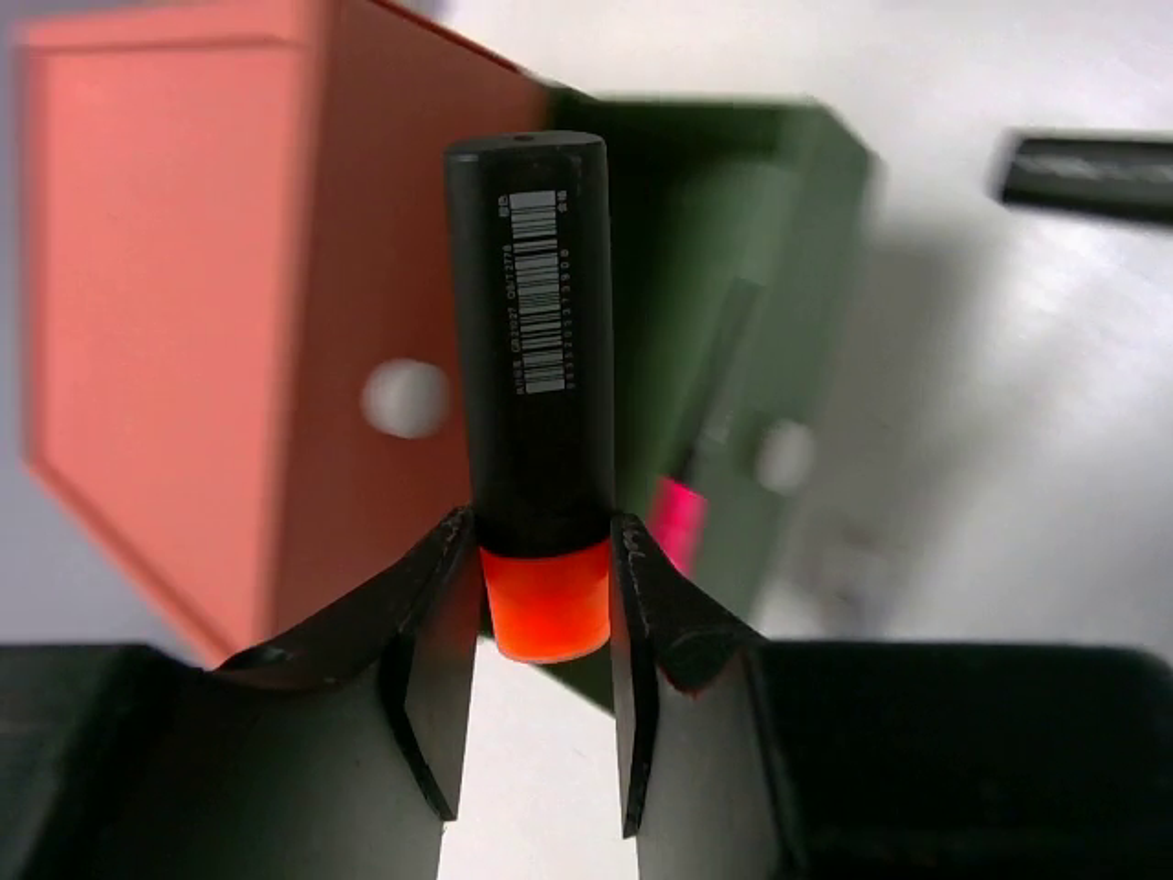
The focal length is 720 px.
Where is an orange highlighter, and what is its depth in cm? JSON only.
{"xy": [526, 193], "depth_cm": 10.5}
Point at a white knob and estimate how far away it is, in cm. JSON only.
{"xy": [405, 395], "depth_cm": 19.3}
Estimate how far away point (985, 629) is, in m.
0.278
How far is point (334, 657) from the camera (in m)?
0.074
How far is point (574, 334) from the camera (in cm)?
11.7
